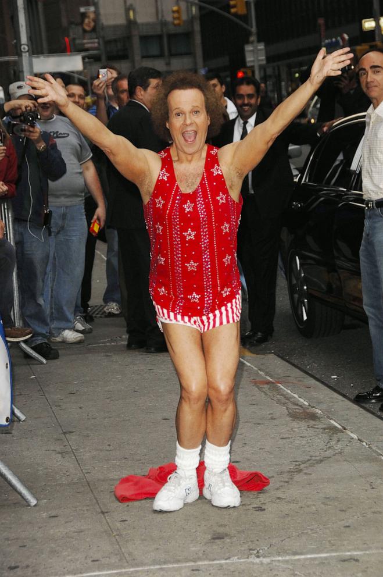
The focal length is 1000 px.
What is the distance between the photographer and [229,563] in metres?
3.79

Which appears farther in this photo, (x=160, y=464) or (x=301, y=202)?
(x=301, y=202)

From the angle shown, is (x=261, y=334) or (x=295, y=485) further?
(x=261, y=334)

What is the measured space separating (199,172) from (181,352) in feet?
2.61

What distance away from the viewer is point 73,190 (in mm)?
8406

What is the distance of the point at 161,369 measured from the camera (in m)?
7.21

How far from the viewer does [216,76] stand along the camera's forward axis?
441 inches

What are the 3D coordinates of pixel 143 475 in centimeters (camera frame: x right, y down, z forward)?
(-24, 92, 490)

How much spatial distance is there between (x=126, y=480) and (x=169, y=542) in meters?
0.70

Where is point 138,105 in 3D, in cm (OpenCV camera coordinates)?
(-42, -145, 790)

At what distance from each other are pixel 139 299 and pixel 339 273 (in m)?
1.73

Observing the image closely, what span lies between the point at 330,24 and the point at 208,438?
160 ft

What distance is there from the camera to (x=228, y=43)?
3022 inches

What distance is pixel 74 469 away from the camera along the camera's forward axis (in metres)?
5.03

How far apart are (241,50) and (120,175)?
6402 centimetres

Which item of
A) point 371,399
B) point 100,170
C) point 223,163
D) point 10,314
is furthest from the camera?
point 100,170

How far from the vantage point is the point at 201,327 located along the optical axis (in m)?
4.46

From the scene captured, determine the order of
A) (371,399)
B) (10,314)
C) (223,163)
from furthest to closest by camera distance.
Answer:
(10,314) > (371,399) > (223,163)

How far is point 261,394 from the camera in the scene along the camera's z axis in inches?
251

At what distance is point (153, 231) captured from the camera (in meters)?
4.45

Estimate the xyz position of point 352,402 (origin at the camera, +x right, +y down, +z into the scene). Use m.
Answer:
(0.99, 0.70, 6.14)

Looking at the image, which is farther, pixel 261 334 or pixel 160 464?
pixel 261 334

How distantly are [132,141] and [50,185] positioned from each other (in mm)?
956
